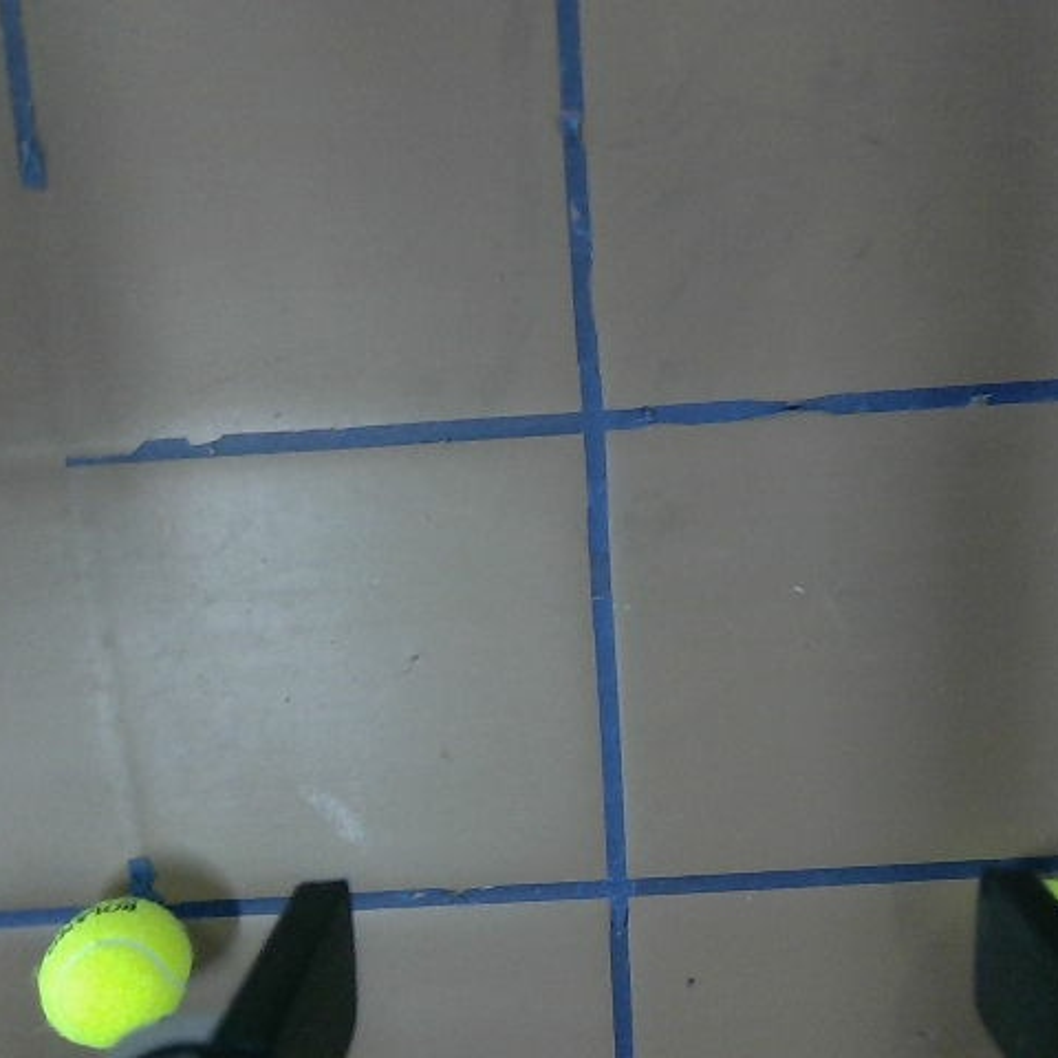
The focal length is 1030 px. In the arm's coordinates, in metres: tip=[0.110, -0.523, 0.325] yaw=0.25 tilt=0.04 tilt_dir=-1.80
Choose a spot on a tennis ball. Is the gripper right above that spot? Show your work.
Tennis ball: at (115, 970)
Spot straight below the gripper: (621, 549)
Gap right in the image ≈ -0.239 m
Gap up in the image ≈ -0.187 m
Image right, in the arm's axes = (cos(yaw), sin(yaw)) = (cos(0.25), sin(0.25)) = (0.969, 0.247)
Image up, in the arm's axes = (-sin(yaw), cos(yaw)) = (-0.247, 0.969)
Move = gap right × image right + gap up × image up = -0.239 × (0.969, 0.247) + (-0.187) × (-0.247, 0.969) = (-0.185, -0.240) m
New position = tip + move = (0.110, -0.523) + (-0.185, -0.240) = (-0.075, -0.763) m
Length of the move = √((-0.185)² + (-0.240)²) = 0.303 m
Lined up (within 0.02 m)? 0.303 ≥ 0.02, so no
